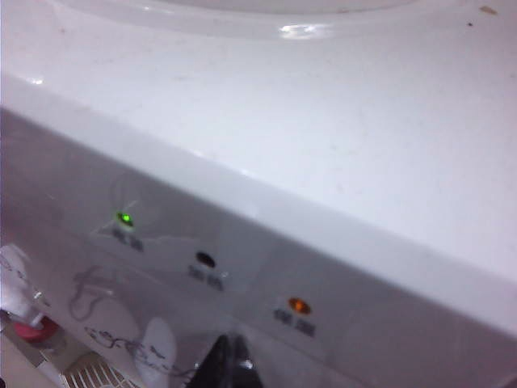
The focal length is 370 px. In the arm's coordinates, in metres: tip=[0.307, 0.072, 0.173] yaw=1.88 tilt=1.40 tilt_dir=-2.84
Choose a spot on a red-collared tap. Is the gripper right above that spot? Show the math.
Red-collared tap: at (32, 331)
Going straight down, the gripper lands at: (228, 335)
Error right in the image ≈ -0.134 m
Error up in the image ≈ 0.068 m
Image right, in the arm's axes = (cos(yaw), sin(yaw)) = (cos(1.88), sin(1.88)) = (-0.304, 0.953)
Image up, in the arm's axes = (-sin(yaw), cos(yaw)) = (-0.953, -0.304)
Move = error right × image right + error up × image up = -0.134 × (-0.304, 0.953) + 0.068 × (-0.953, -0.304) = (-0.024, -0.148) m
New position = tip + move = (0.307, 0.072) + (-0.024, -0.148) = (0.283, -0.076) m
Distance to move = √((-0.024)² + (-0.148)²) = 0.150 m
Lined up (within 0.02 m)? 0.150 ≥ 0.02, so no
